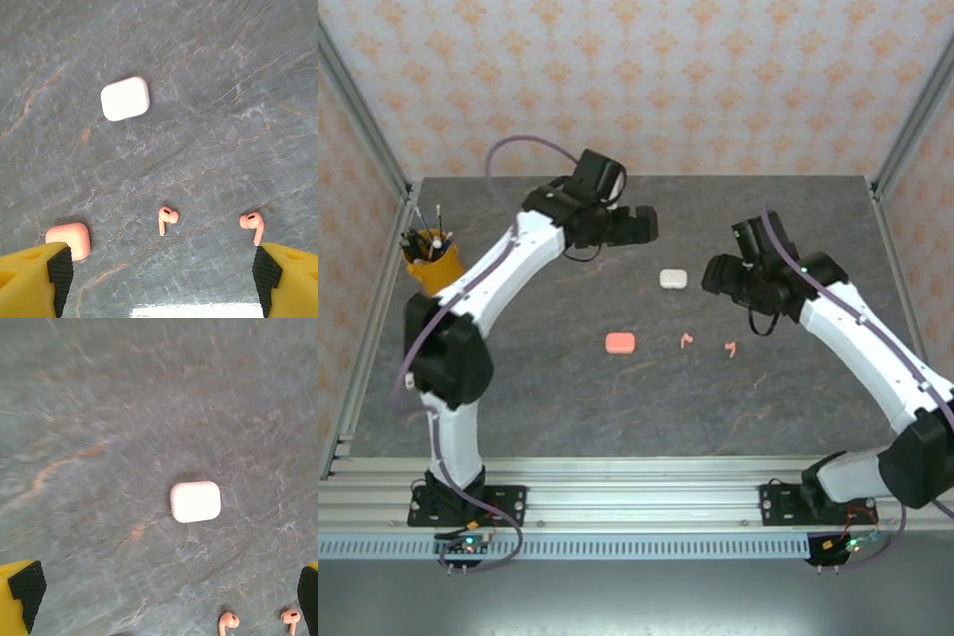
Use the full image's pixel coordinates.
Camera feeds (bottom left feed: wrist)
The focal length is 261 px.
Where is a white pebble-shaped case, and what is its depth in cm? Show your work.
Location: (195, 502)
Edges: (171, 503), (221, 499)
Size in pixels = √((221 − 171)² + (503 − 499)²) = 50 px
Actual size ≈ 5.9 cm
Depth = focal length × actual size ÷ size in pixels = 261 × 5.9 ÷ 50 = 30.8 cm
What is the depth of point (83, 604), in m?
0.259
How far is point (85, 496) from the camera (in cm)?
27.1
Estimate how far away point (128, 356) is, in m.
0.305
